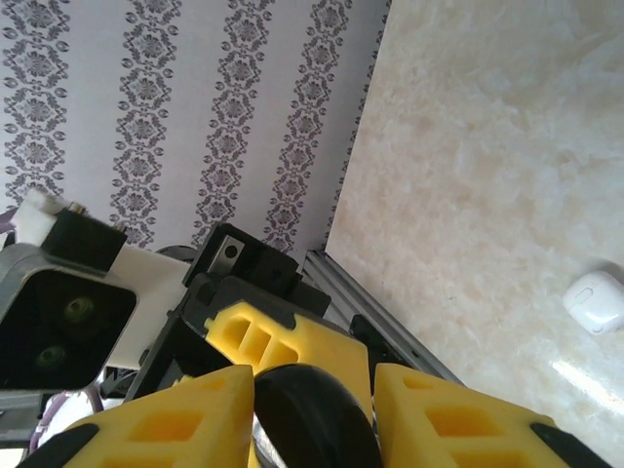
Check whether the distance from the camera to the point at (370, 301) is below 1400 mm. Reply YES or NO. YES.
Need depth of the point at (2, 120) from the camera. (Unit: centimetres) 51.4 cm.
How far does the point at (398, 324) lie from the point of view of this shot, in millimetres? 543 mm.
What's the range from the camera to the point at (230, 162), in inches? 26.3 in.
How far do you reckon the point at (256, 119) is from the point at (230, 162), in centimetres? 8.6 cm.
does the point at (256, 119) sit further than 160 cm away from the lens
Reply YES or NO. NO.
